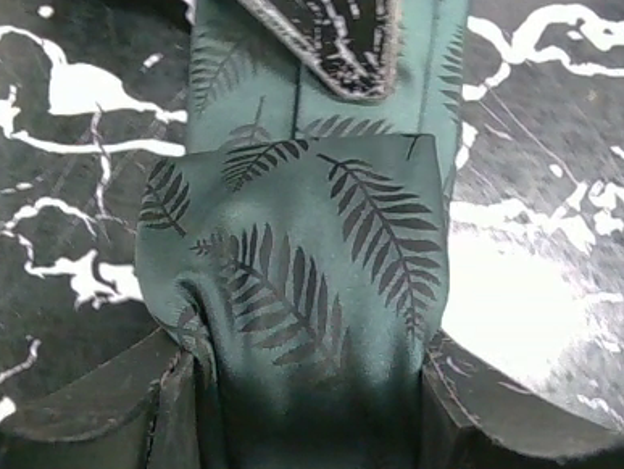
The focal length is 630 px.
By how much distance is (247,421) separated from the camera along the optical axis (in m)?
0.112

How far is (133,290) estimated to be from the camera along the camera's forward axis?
15.4 centimetres

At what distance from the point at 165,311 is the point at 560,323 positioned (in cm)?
10.6

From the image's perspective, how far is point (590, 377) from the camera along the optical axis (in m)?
0.164

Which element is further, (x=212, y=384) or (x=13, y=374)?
(x=13, y=374)

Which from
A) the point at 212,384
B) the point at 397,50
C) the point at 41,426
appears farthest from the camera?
the point at 397,50

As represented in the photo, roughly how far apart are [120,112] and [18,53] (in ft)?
0.096

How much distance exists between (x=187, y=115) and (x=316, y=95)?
3.3cm

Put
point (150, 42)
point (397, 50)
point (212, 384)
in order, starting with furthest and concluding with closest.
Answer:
point (150, 42) > point (397, 50) > point (212, 384)

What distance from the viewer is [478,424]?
0.073m

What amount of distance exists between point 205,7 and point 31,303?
84 millimetres

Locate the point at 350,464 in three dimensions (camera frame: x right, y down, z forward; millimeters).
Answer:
(7, 41, 113)

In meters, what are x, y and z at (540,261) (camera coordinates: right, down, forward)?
(0.061, 0.007, 0.167)

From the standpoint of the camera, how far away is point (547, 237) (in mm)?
168

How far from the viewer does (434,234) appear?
117 millimetres

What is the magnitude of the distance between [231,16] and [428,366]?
0.102 metres

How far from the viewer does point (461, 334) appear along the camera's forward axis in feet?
0.532

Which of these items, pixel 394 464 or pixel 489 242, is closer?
pixel 394 464

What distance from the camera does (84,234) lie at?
15.4 cm

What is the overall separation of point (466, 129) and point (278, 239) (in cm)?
7.8

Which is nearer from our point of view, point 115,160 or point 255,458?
point 255,458

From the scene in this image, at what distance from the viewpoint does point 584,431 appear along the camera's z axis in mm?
72

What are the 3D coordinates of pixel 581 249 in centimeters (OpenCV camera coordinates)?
(7.3, 0.4, 16.9)
